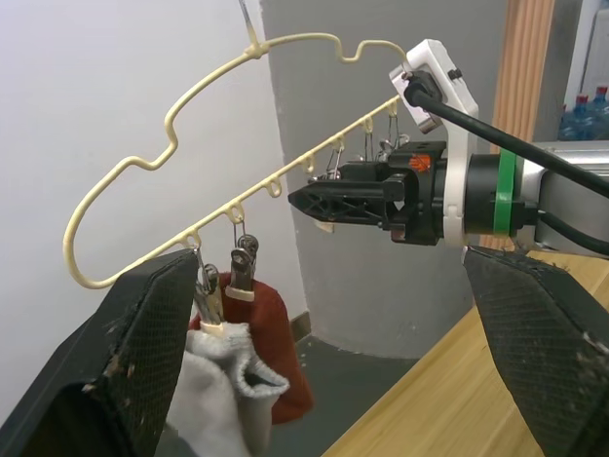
If I drew a straight line from the spot at pixel x=408, y=391 to the spot at pixel x=540, y=429, how long would it be? Use m. Just the number. 0.335
Calculate the distance from the spot at pixel x=555, y=440 to the spot at pixel x=536, y=343. Use m. Just the number. 0.017
Which one is less deep in the scene, the spot at pixel x=408, y=391 or the spot at pixel x=536, y=343? spot at pixel x=536, y=343
Could you figure out which of the spot at pixel x=555, y=440 and the spot at pixel x=484, y=310 is farther away? spot at pixel x=484, y=310
How far is the spot at pixel x=540, y=429 from where the picture was taken? Use m. Just the number. 0.073
